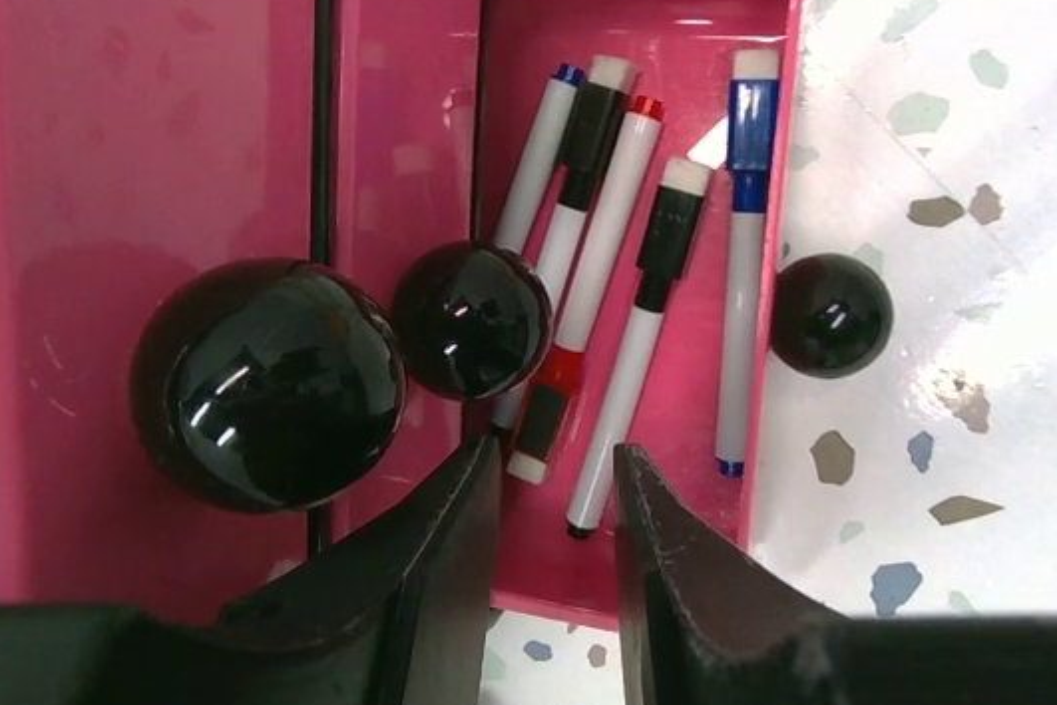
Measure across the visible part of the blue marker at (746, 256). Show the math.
Real size ≈ 11.3 cm
Edge pixels: (737, 477), (755, 51)
Apparent size = √((755 - 737)² + (477 - 51)²) = 426 px
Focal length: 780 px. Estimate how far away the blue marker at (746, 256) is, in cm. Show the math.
Distance = focal length × real size / apparent size = 780 × 11.3 / 426 = 20.7 cm
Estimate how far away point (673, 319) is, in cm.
21.8
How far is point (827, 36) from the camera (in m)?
0.211
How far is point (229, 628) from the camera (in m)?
0.067
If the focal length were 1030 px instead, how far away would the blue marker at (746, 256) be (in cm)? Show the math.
Distance = focal length × real size / apparent size = 1030 × 11.3 / 426 = 27.3 cm
